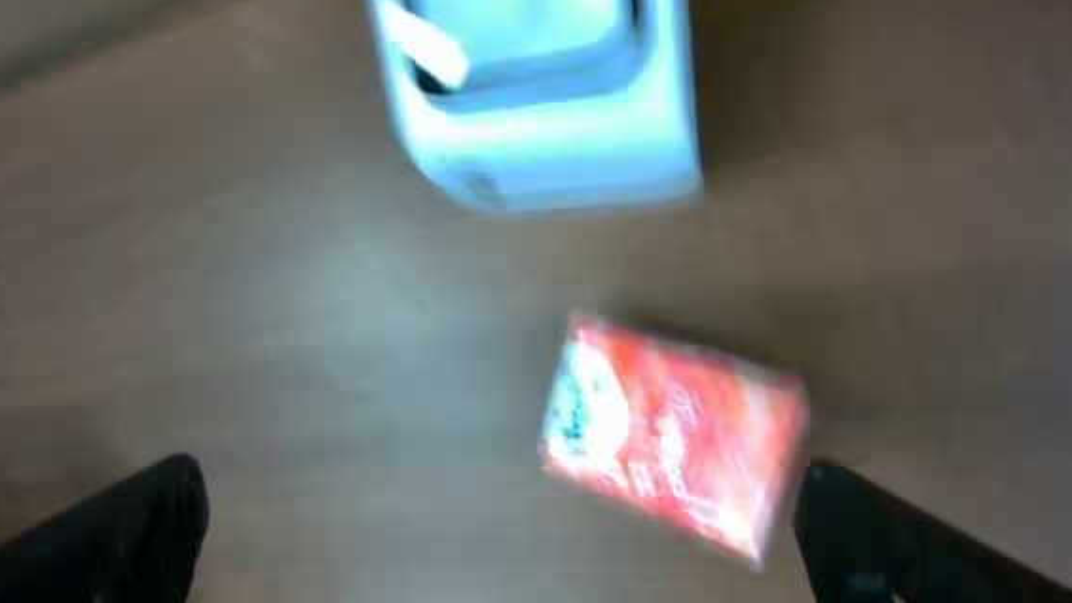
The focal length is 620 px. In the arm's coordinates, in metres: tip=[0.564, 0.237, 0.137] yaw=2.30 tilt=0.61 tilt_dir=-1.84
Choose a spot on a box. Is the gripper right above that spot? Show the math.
Box: at (678, 433)
Going straight down, the gripper lands at: (625, 391)
Gap right in the picture ≈ 0.017 m
Gap up in the picture ≈ -0.013 m
Picture right, in the arm's axes = (cos(yaw), sin(yaw)) = (cos(2.30), sin(2.30)) = (-0.666, 0.746)
Picture up, in the arm's axes = (-sin(yaw), cos(yaw)) = (-0.746, -0.666)
Move = gap right · picture right + gap up · picture up = 0.017 · (-0.666, 0.746) + (-0.013) · (-0.746, -0.666) = (-0.002, 0.021) m
Goal = tip + move = (0.564, 0.237) + (-0.002, 0.021) = (0.562, 0.258) m
Distance to move = √((-0.002)² + 0.021²) = 0.021 m
Lined up (within 0.02 m)? 0.021 ≥ 0.02, so no
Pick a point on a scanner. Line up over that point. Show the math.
Scanner: at (526, 71)
Going straight down, the gripper lands at: (625, 391)
Gap right in the picture ≈ -0.022 m
Gap up in the picture ≈ 0.097 m
Picture right, in the arm's axes = (cos(yaw), sin(yaw)) = (cos(2.30), sin(2.30)) = (-0.666, 0.746)
Picture up, in the arm's axes = (-sin(yaw), cos(yaw)) = (-0.746, -0.666)
Move = gap right · picture right + gap up · picture up = -0.022 · (-0.666, 0.746) + 0.097 · (-0.746, -0.666) = (-0.058, -0.081) m
Goal = tip + move = (0.564, 0.237) + (-0.058, -0.081) = (0.506, 0.156) m
Distance to move = √((-0.058)² + (-0.081)²) = 0.100 m
Already lined up (within 0.02 m)? 0.100 ≥ 0.02, so no
